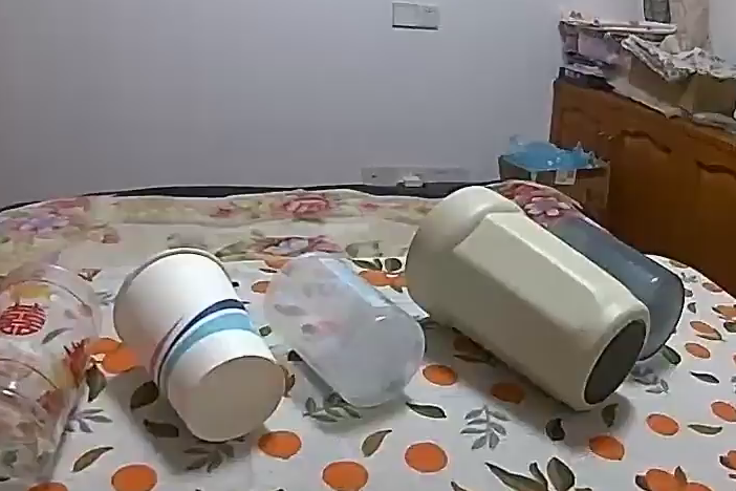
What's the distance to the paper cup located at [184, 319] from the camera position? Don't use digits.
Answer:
Thirty centimetres
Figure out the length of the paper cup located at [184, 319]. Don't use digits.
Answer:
Ten centimetres
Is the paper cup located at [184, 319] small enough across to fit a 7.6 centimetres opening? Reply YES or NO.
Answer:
YES
